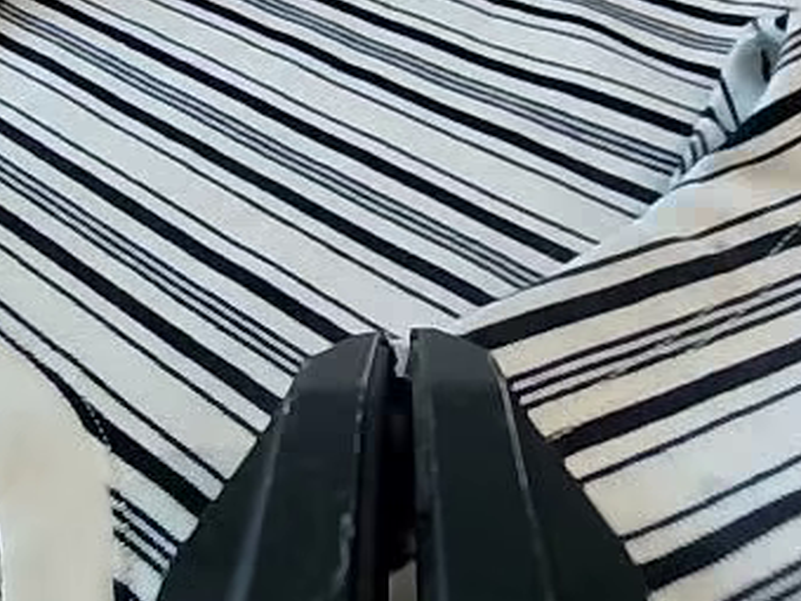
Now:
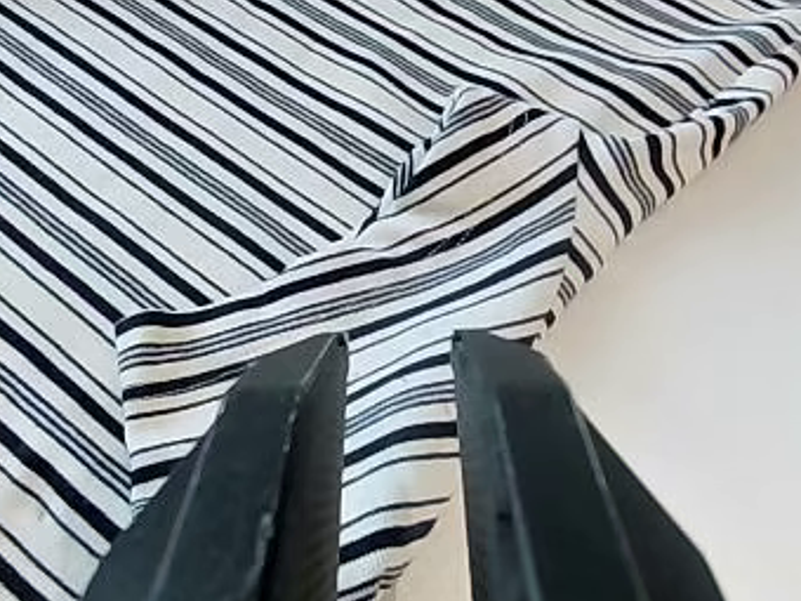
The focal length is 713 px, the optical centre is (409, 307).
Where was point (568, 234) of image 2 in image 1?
out of view
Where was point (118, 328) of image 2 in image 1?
hidden
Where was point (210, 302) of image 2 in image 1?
hidden
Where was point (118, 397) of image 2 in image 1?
hidden
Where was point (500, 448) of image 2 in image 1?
on the gripper
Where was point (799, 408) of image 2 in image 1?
out of view
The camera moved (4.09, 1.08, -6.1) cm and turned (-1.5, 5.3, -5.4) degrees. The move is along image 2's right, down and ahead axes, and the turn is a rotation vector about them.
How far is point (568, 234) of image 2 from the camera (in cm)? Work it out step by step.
Same point in image 1: out of view, so can't triangulate
Depth ≈ 17.9 cm
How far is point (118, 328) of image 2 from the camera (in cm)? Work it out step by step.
Same point in image 1: hidden, so can't triangulate
Depth ≈ 17.4 cm
